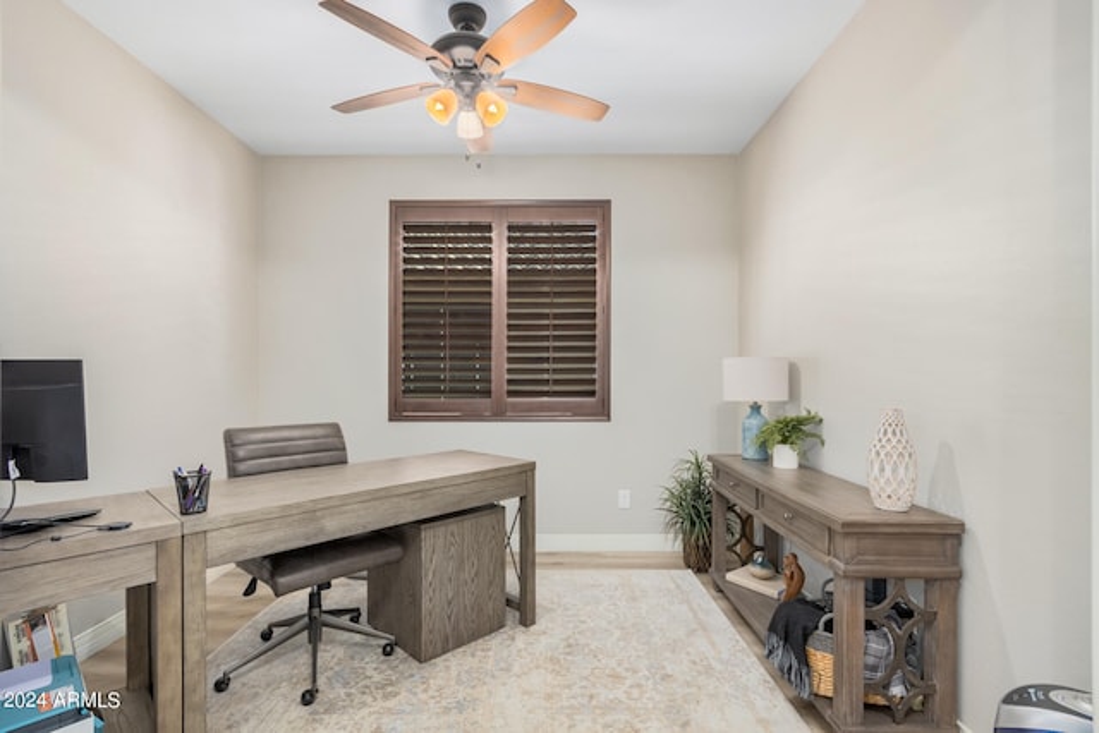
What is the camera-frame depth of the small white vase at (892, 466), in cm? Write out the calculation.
Edge pixels: (892, 408), (892, 512)
True size across the view ≈ 35.5 cm
Size in the image = 512 - 408 = 104 px
Focal length ≈ 550 px
Depth = focal length * true size / size in the image = 550 * 35.5 / 104 = 187.7 cm
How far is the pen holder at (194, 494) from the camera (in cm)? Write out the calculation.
Edge pixels: (191, 470), (191, 515)
True size across the view ≈ 14.4 cm
Size in the image = 515 - 470 = 45 px
Depth = focal length * true size / size in the image = 550 * 14.4 / 45 = 176.0 cm
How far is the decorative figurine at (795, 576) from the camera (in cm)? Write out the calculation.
Edge pixels: (792, 552), (789, 600)
True size across the view ≈ 22.5 cm
Size in the image = sqrt((792 - 789)^2 + (600 - 552)^2) = 48 px
Depth = focal length * true size / size in the image = 550 * 22.5 / 48 = 257.8 cm
